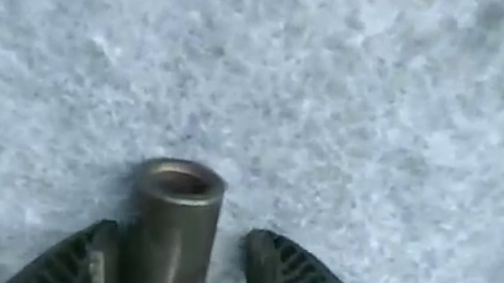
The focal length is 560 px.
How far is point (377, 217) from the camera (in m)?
0.12
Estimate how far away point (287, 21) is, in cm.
10.0
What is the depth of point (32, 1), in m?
0.10
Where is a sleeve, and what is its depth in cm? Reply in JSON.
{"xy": [170, 244], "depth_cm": 10.1}
